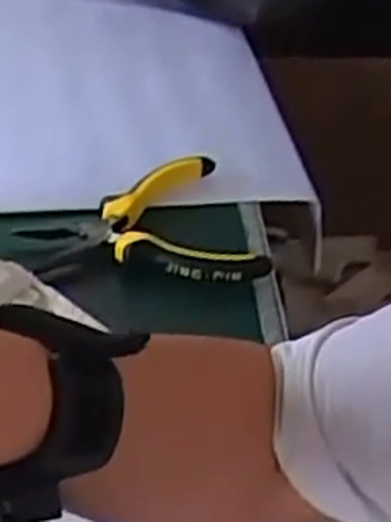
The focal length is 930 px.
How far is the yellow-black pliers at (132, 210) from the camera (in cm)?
57.1
